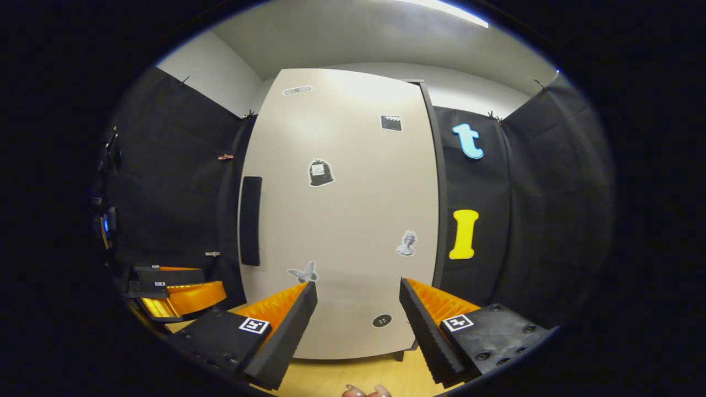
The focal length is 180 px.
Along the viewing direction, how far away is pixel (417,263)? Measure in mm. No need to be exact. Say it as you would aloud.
Two hundred ninety-five millimetres.
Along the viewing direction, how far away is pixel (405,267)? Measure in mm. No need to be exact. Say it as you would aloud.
Two hundred ninety-six millimetres.
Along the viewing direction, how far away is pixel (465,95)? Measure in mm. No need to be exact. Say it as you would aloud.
Nine hundred ninety-nine millimetres.
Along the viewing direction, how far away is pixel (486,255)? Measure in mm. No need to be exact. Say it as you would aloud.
Seven hundred seventy-seven millimetres.
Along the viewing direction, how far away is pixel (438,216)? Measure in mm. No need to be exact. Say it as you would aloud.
Two hundred ninety-nine millimetres.
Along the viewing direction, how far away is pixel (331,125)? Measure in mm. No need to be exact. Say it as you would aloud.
Three hundred eighteen millimetres.
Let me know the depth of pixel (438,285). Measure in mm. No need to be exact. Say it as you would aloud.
Two hundred seventy-six millimetres.
